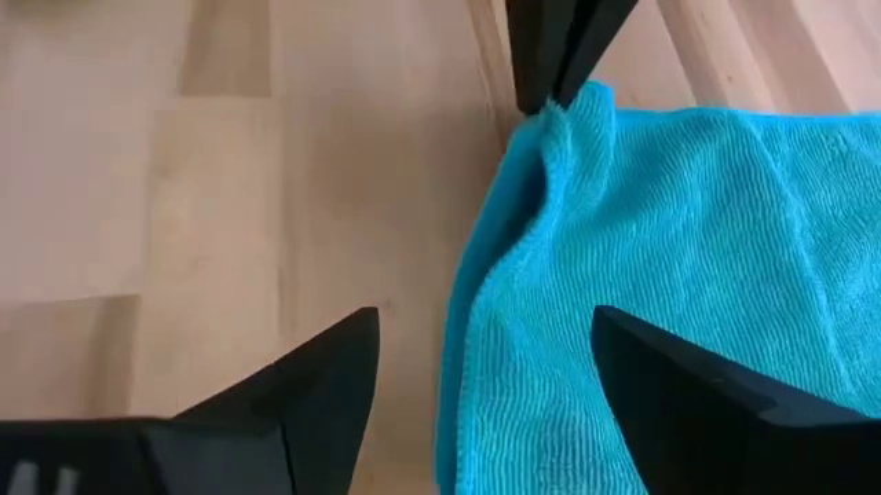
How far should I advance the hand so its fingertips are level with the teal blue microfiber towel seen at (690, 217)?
About 2.7 inches, forward only.

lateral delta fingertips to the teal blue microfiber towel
Looks like 3.3 inches right.

